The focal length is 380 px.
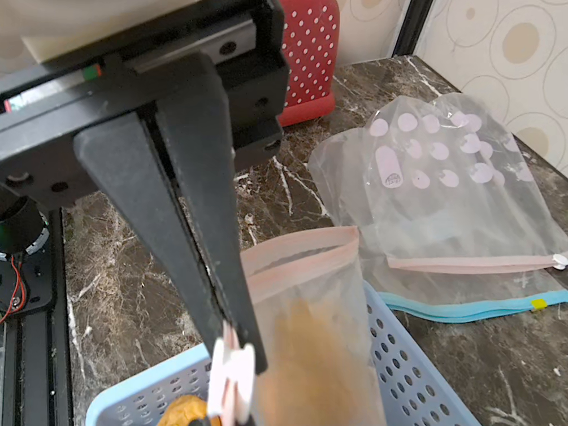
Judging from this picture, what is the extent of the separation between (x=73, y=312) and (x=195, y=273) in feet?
1.145

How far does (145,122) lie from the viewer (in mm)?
109

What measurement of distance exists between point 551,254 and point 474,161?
13.3cm

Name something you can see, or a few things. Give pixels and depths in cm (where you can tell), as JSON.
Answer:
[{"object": "pink zip", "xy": [453, 186], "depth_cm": 51.7}, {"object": "zipper bag", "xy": [318, 381]}, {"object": "blue zip", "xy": [477, 306], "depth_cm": 46.0}]

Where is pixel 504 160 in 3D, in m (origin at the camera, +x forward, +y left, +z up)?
(0.541, -0.274, 0.062)

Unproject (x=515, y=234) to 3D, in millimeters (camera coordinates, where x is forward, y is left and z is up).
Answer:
(503, -266, -25)

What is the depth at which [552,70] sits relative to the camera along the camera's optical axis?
0.668 meters

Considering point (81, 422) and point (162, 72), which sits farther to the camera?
point (81, 422)

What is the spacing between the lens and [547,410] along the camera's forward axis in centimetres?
40.4

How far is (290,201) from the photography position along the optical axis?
0.530 meters

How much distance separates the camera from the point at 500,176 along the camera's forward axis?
0.527 meters

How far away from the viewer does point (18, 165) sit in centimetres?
10.2

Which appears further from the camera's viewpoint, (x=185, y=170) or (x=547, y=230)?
(x=547, y=230)

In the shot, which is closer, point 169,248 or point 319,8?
point 169,248

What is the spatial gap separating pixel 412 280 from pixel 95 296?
0.356 meters

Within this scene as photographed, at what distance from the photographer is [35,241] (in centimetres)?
39.9

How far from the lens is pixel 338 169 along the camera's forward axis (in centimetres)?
51.5

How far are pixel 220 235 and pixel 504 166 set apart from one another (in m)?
0.521
